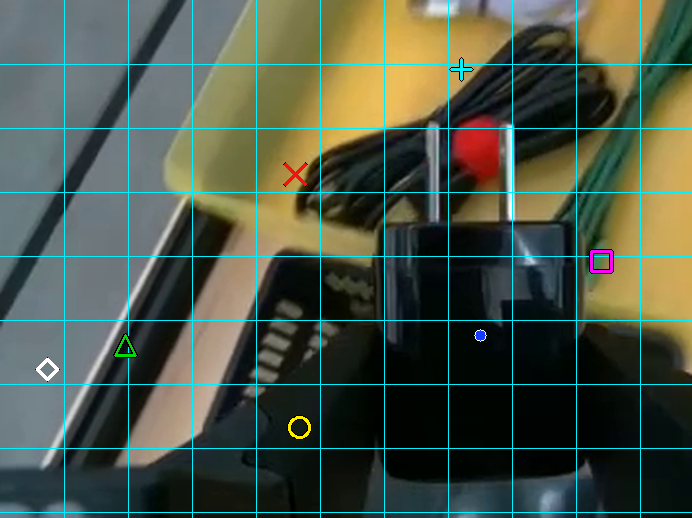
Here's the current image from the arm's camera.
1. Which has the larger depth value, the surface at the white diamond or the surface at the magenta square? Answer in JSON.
{"result": "surface at the white diamond"}
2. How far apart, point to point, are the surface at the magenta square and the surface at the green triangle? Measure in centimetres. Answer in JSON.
{"result_cm": 22.4}
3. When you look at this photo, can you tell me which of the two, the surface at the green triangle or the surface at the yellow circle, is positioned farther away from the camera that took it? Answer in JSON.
{"result": "surface at the green triangle"}
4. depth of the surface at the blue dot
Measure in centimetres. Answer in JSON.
{"result_cm": 9.0}
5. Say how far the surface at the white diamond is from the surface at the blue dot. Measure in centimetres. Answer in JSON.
{"result_cm": 176.6}
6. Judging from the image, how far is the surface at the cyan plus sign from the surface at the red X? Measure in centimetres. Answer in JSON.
{"result_cm": 10.0}
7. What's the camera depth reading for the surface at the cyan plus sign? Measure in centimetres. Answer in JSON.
{"result_cm": 31.2}
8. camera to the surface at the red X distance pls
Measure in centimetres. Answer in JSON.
{"result_cm": 33.0}
